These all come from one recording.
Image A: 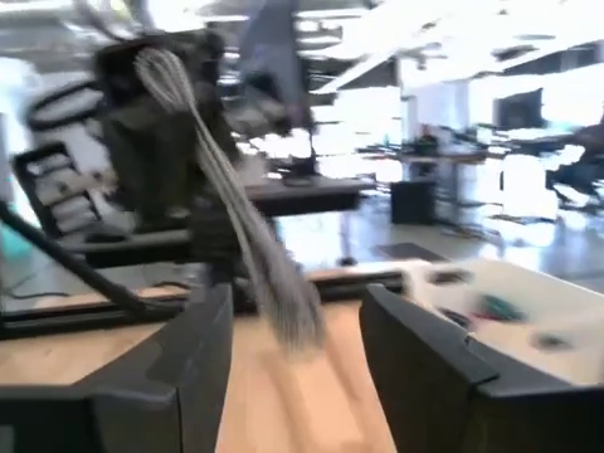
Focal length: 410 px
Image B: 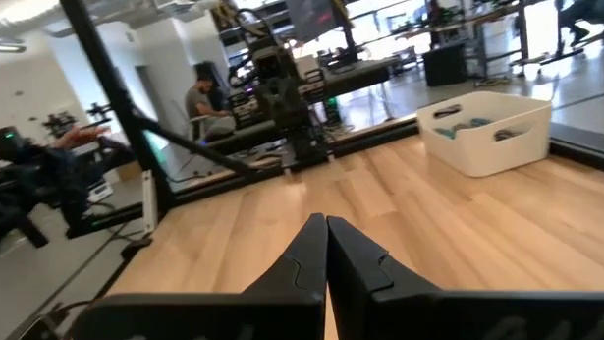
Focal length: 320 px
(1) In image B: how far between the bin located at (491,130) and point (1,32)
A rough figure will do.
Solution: 5129 mm
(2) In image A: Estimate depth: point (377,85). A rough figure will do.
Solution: 4881 mm
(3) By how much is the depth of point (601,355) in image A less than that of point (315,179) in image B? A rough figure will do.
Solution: 272 mm
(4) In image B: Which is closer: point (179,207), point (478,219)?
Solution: point (478,219)
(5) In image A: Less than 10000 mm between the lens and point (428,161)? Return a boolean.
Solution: true
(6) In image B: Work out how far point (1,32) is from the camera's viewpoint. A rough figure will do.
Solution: 3607 mm
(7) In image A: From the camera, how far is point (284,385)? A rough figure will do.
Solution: 429 mm
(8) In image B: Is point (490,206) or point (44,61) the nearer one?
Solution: point (490,206)
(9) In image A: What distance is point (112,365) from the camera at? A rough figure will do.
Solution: 60 mm
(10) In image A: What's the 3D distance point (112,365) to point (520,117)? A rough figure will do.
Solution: 5067 mm
